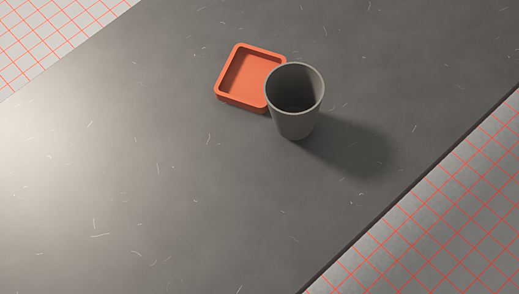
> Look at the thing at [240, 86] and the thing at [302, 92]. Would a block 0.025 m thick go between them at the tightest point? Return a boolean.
false
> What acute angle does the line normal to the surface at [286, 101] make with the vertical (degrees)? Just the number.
83
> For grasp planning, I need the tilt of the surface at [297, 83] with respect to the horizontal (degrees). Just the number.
83
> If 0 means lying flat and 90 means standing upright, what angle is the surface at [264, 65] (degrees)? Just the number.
0
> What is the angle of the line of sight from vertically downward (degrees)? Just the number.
25
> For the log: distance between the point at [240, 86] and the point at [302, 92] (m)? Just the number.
0.113
